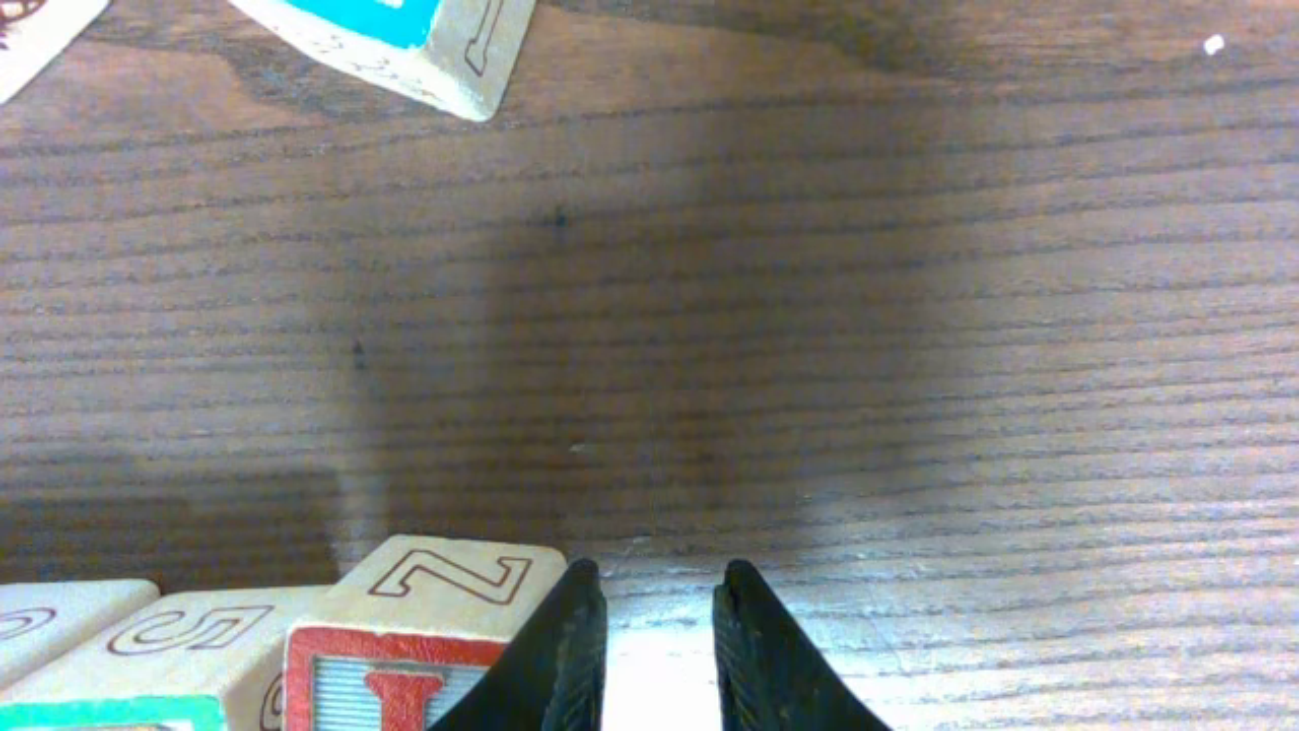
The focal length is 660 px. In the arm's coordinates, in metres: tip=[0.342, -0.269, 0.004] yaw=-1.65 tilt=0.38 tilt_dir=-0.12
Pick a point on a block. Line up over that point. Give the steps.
Block: pixel (408, 630)
Spot straight below the gripper: (647, 567)
Gap right in the picture ≈ -0.029 m
Gap up in the picture ≈ 0.003 m
Picture right, in the arm's axes = (cos(yaw), sin(yaw)) = (cos(-1.65), sin(-1.65)) = (-0.079, -0.997)
Picture up, in the arm's axes = (-sin(yaw), cos(yaw)) = (0.997, -0.079)
Move = gap right × picture right + gap up × picture up = -0.029 × (-0.079, -0.997) + 0.003 × (0.997, -0.079) = (0.005, 0.029) m
New position = tip + move = (0.342, -0.269) + (0.005, 0.029) = (0.347, -0.240) m
Distance to move = √(0.005² + 0.029²) = 0.029 m
Lined up before the move (within 0.02 m)? 0.029 ≥ 0.02, so no
